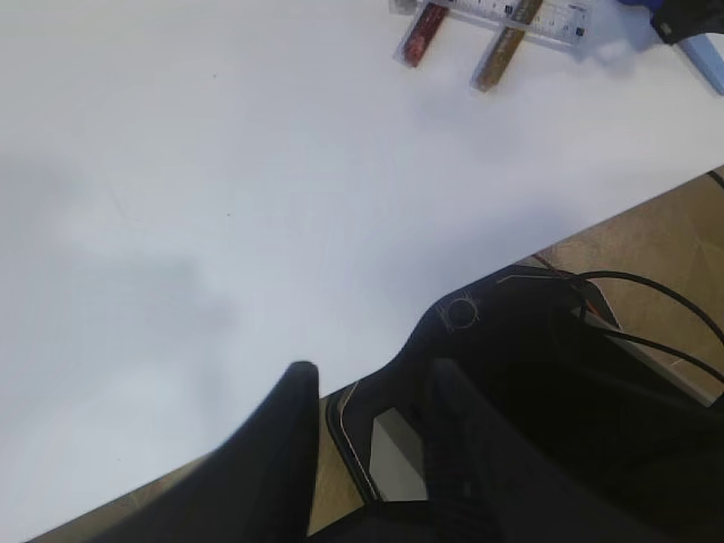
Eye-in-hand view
What's the as-the-crow-flies distance from the spot at (537,300) to the spot at (39,371)? [cm] No need to be exact. Answer: Around 90 centimetres
How far into the scene is the spot at (227,34), counting from the camera? [cm] No need to be exact. Answer: Around 36 centimetres
depth from camera for the spot at (591,317)
[cm] No need to be exact. Answer: Around 108 centimetres
